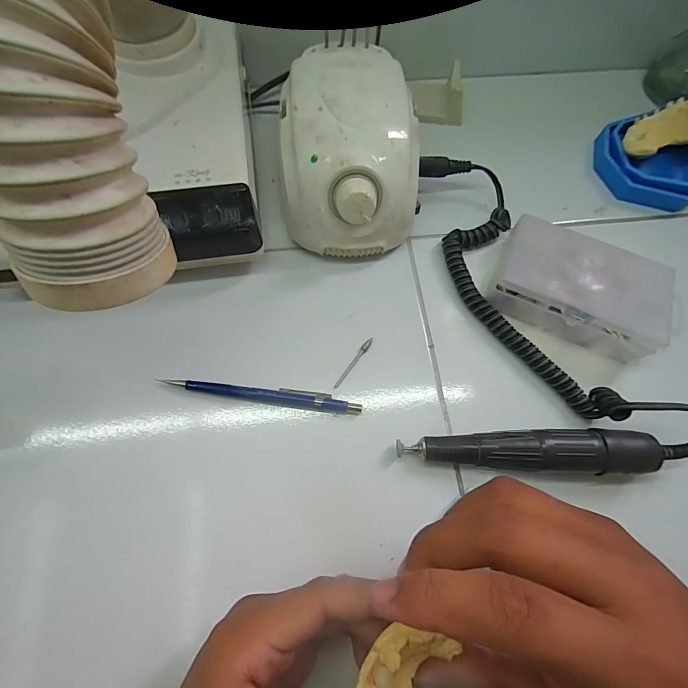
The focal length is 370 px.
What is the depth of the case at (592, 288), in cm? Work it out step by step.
Edge pixels: (497, 258), (671, 325)
Real size across the view ≈ 13.9 cm
Size in pixels = sqrt((671 - 497)^2 + (325 - 258)^2) = 186 px
Distance from the camera = focal length * real size / size in pixels = 370 * 13.9 / 186 = 27.7 cm
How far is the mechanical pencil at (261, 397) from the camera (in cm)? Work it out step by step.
Edge pixels: (158, 380), (362, 409)
Real size across the view ≈ 14.3 cm
Size in pixels = sqrt((362 - 158)^2 + (409 - 380)^2) = 206 px
Distance from the camera = focal length * real size / size in pixels = 370 * 14.3 / 206 = 25.7 cm
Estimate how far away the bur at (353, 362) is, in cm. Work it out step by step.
Edge pixels: (372, 337), (335, 389)
Real size across the view ≈ 4.6 cm
Size in pixels = sqrt((372 - 335)^2 + (389 - 337)^2) = 64 px
Distance from the camera = focal length * real size / size in pixels = 370 * 4.6 / 64 = 26.6 cm
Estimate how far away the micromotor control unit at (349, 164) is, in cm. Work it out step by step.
Edge pixels: (349, 44), (349, 257)
Real size across the view ≈ 16.5 cm
Size in pixels = 257 - 44 = 213 px
Distance from the camera = focal length * real size / size in pixels = 370 * 16.5 / 213 = 28.7 cm
